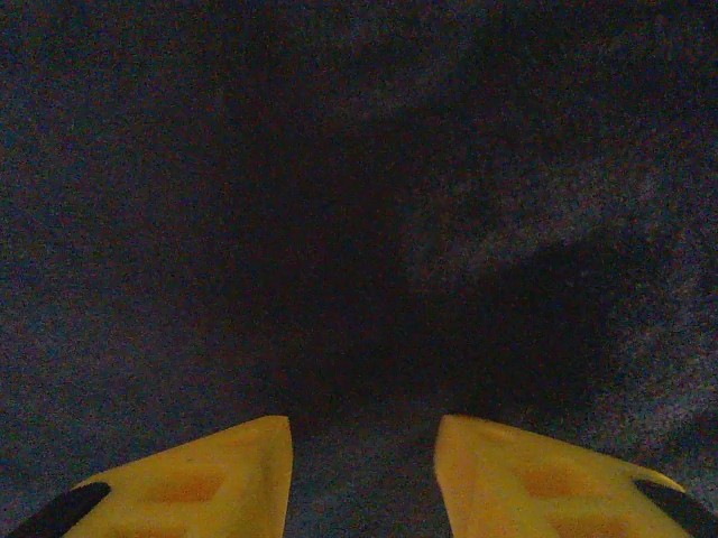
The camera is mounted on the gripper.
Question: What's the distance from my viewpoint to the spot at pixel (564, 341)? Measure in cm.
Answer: 8.2

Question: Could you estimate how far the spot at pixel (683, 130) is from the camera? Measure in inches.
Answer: 2.7

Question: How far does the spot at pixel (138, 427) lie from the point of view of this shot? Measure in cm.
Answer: 11.6

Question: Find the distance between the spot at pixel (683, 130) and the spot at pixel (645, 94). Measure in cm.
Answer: 0.8

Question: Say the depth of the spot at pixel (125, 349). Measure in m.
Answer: 0.112

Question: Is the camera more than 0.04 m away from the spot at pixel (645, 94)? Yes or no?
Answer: yes

